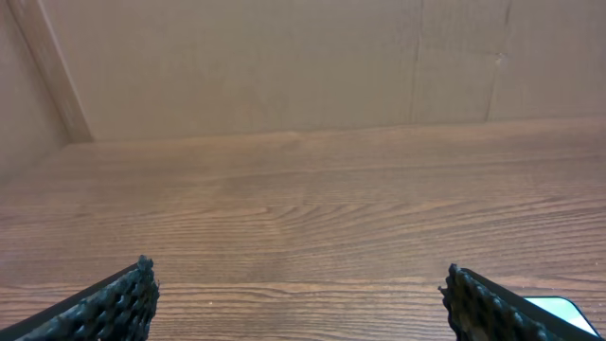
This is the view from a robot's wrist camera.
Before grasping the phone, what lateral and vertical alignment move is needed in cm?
16.6 centimeters to the right, 9.0 centimeters down

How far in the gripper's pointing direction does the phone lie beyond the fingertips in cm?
6.5 centimeters

